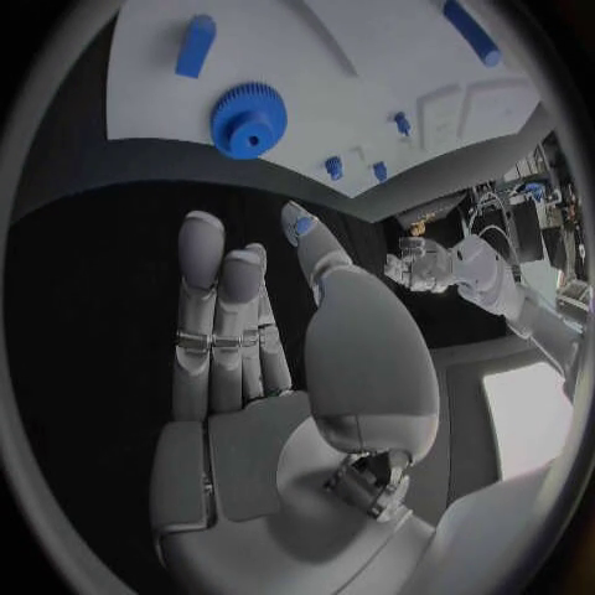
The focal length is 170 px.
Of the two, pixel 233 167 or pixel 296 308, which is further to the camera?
pixel 296 308

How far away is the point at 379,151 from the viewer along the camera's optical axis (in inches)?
7.20

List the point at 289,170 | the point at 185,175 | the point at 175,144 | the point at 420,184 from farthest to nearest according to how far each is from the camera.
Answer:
the point at 420,184 > the point at 289,170 > the point at 185,175 > the point at 175,144

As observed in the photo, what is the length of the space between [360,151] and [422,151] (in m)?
0.12

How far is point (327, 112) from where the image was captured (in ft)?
0.38

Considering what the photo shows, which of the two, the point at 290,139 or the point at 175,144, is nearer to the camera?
the point at 175,144

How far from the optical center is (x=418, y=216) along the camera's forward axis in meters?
1.21

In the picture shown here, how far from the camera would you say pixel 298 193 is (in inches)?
10.54

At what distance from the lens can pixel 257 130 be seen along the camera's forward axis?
9.7 centimetres

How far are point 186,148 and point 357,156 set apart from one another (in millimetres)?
208

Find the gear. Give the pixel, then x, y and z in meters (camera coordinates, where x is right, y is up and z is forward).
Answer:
[248, 120], at (-0.030, 0.097, 0.087)

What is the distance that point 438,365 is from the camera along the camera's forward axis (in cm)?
185.5

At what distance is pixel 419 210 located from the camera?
3.808 feet

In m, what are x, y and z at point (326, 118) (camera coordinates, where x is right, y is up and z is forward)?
(0.032, 0.137, 0.122)

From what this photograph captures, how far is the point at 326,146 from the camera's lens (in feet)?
0.53

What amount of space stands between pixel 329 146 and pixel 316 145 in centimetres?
1.8

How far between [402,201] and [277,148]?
0.48 metres

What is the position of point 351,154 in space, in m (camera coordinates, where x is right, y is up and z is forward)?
(0.078, 0.153, 0.183)
